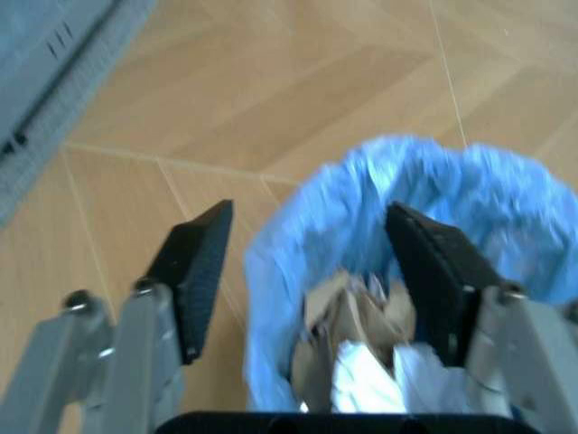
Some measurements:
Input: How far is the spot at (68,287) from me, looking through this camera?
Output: 43.8 cm.
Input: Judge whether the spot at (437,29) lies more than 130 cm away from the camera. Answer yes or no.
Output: No.
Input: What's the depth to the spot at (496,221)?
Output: 21.2 cm.
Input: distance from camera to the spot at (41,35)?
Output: 55.3 cm.
